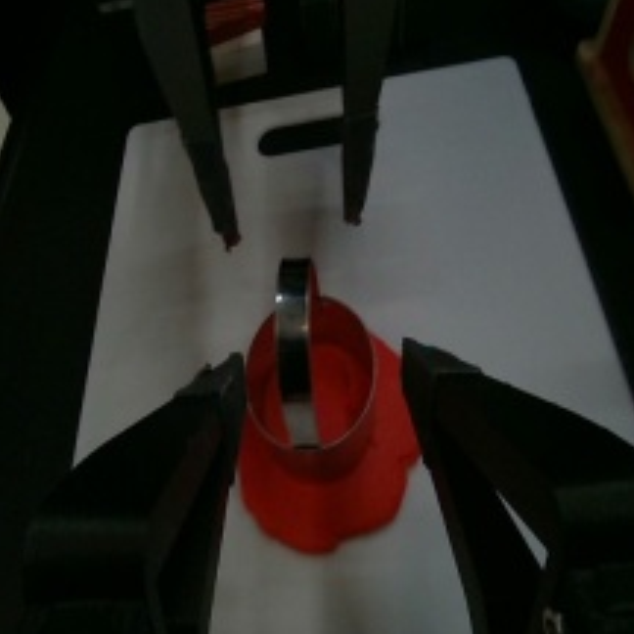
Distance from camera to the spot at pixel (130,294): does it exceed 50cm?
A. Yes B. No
B. No
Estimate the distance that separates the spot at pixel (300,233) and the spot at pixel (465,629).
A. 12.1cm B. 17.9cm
B. 17.9cm
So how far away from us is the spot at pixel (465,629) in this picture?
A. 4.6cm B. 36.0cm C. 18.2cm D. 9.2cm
C. 18.2cm
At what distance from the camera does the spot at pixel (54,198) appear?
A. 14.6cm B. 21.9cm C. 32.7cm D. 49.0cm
C. 32.7cm
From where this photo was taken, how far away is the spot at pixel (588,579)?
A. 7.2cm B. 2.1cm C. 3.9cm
A. 7.2cm
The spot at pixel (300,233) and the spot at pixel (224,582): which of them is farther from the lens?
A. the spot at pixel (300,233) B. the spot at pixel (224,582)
A. the spot at pixel (300,233)
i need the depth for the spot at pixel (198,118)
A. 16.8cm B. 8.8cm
A. 16.8cm
